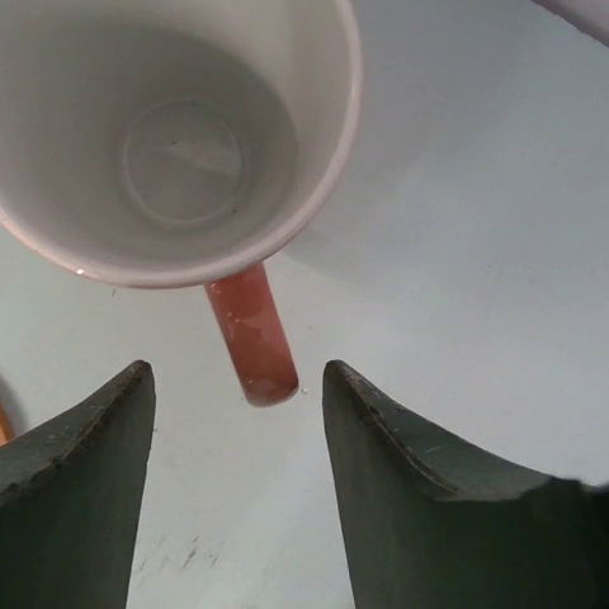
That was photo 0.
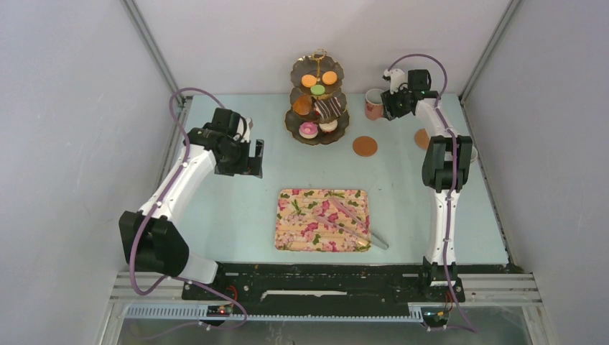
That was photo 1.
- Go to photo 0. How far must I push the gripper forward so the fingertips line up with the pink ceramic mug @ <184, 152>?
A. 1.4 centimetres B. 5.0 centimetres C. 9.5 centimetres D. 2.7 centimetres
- C. 9.5 centimetres
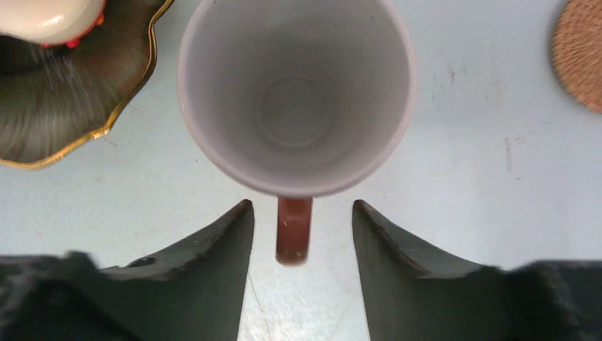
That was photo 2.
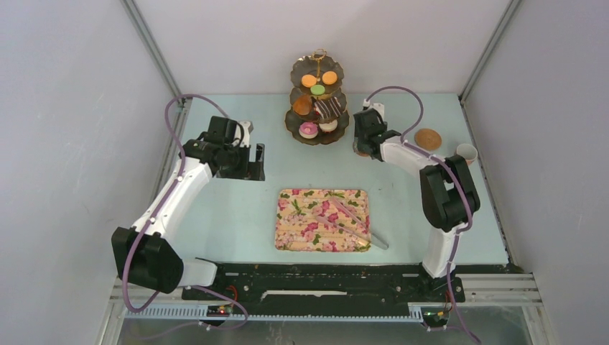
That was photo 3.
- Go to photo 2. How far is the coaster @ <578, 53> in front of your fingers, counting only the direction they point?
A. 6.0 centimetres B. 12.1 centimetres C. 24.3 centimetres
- B. 12.1 centimetres
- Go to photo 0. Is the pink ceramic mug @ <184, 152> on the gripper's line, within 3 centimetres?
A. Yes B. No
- A. Yes
